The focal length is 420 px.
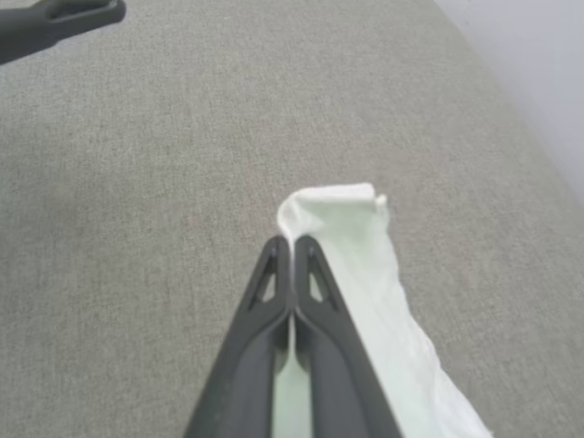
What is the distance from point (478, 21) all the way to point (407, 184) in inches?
19.56

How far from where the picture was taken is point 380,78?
368 millimetres

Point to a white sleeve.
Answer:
(375,297)

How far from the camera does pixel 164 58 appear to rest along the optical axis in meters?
0.33

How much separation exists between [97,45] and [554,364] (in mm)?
396

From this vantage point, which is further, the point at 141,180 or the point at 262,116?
the point at 262,116

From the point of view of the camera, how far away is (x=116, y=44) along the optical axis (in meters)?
0.33

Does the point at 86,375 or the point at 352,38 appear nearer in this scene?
the point at 86,375

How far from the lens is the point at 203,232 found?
0.813 feet

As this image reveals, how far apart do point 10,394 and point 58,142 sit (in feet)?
0.52

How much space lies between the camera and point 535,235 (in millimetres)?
308

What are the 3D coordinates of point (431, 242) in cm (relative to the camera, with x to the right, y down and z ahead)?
(9.2, 1.6, 27.6)

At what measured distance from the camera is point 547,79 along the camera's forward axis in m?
0.55

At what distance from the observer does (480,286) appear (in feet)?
0.87

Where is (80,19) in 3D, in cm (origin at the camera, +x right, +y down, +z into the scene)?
(-8.6, -8.1, 16.6)

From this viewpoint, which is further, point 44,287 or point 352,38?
point 352,38

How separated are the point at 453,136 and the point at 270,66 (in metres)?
0.16

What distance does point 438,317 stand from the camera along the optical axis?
0.809 ft
